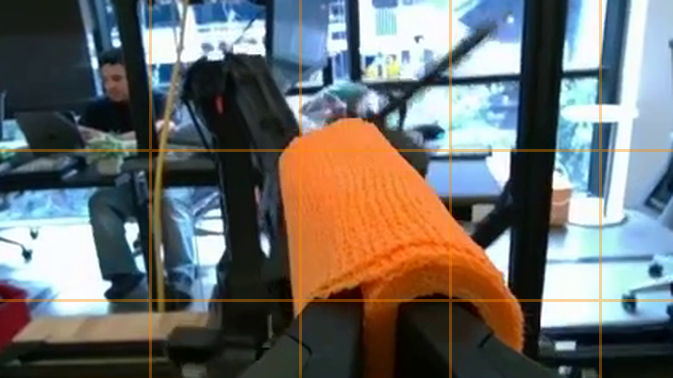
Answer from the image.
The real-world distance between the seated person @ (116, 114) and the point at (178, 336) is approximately 2.29 metres.
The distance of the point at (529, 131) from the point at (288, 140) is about 0.29 metres.
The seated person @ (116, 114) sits 2.71 metres from the camera.
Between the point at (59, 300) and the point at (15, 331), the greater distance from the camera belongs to the point at (59, 300).
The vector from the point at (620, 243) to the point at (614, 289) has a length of 0.59 metres.
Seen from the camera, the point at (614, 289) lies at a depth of 2.36 metres.
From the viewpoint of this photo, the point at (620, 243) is 2.85 metres away.
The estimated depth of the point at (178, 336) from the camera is 0.71 metres.
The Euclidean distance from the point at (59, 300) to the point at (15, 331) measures 0.37 metres.
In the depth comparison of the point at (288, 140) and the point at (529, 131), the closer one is the point at (288, 140).
